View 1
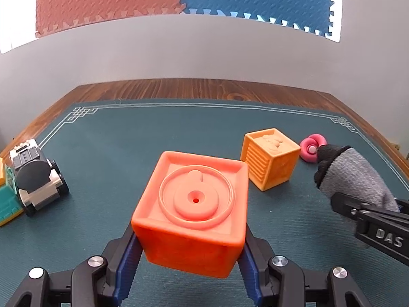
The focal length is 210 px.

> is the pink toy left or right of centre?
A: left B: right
B
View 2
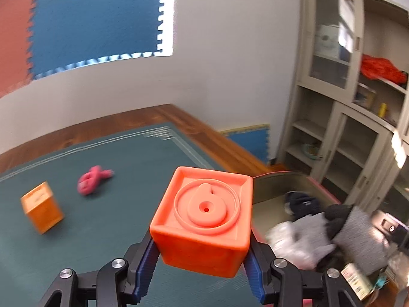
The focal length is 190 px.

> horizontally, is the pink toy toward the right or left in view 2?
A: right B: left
B
